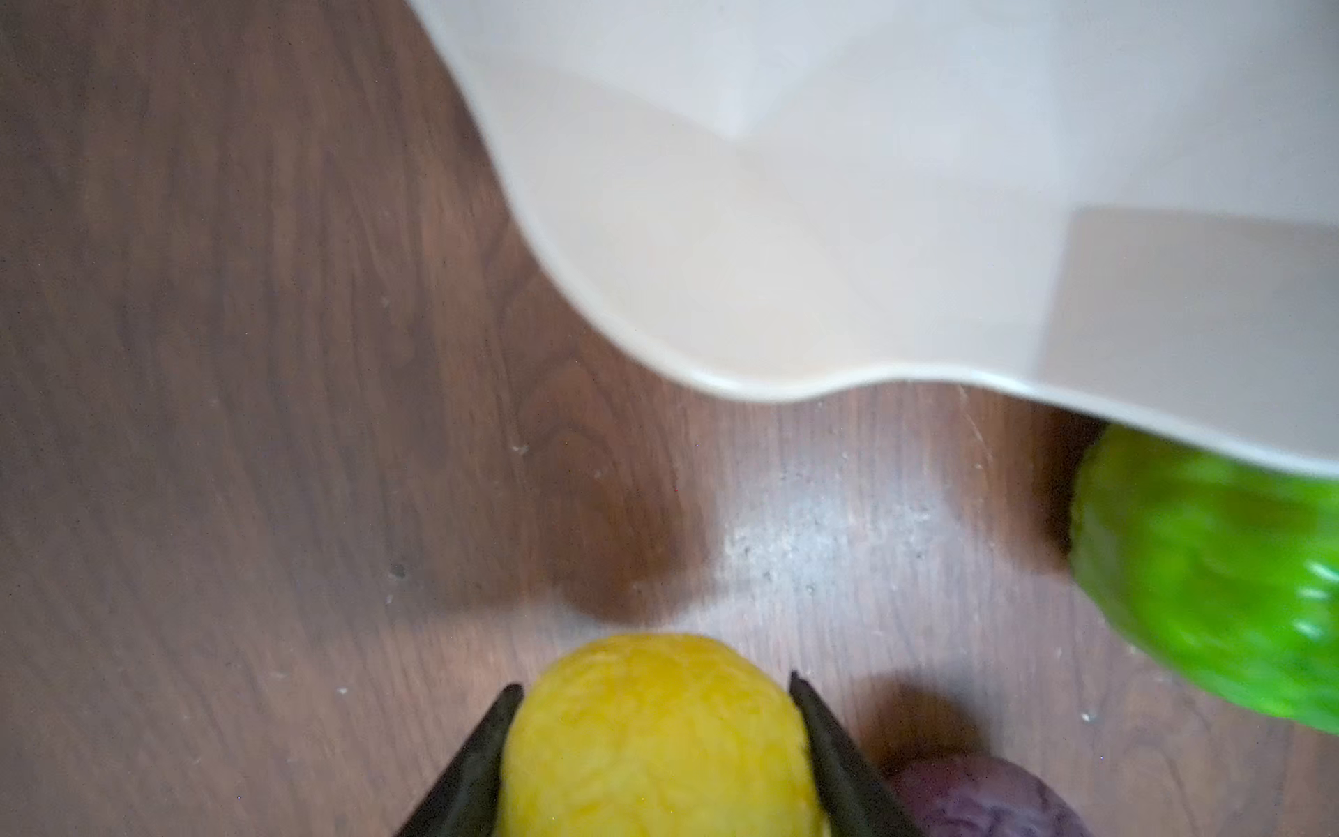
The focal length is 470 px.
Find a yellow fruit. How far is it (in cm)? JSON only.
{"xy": [657, 742], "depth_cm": 6.1}
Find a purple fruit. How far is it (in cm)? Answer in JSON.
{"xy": [964, 794], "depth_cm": 12.0}
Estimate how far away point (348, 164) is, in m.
0.101
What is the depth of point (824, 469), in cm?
12.3
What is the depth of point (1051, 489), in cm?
12.9
